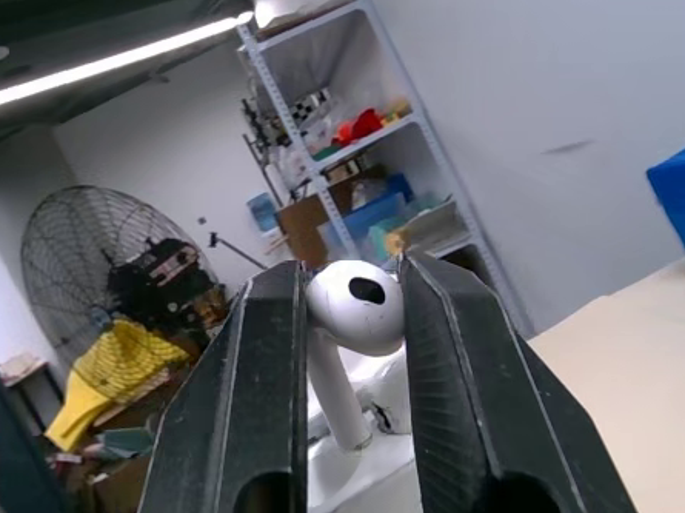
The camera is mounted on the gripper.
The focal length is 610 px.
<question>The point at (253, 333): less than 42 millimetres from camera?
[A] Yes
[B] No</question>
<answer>[B]</answer>
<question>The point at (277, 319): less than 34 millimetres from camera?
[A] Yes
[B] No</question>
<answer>[B]</answer>
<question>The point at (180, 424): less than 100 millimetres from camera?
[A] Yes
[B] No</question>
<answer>[A]</answer>
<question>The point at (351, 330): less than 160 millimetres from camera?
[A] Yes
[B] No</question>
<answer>[A]</answer>
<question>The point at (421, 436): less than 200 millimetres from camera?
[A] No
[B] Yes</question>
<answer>[B]</answer>
